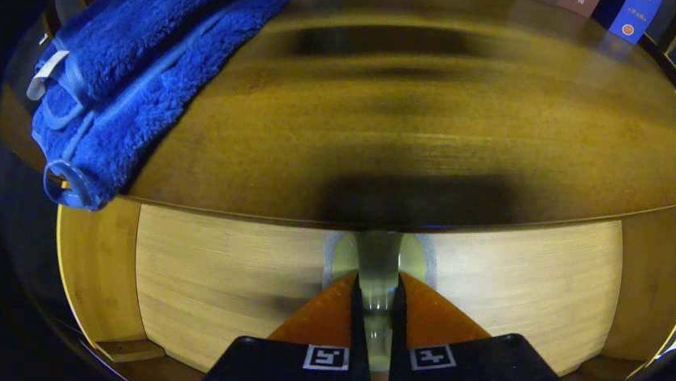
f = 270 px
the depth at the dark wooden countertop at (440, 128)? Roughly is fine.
3in
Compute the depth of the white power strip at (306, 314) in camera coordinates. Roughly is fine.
I don't see a white power strip.
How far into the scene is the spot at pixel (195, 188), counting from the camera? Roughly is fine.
3in
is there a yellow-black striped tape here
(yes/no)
No
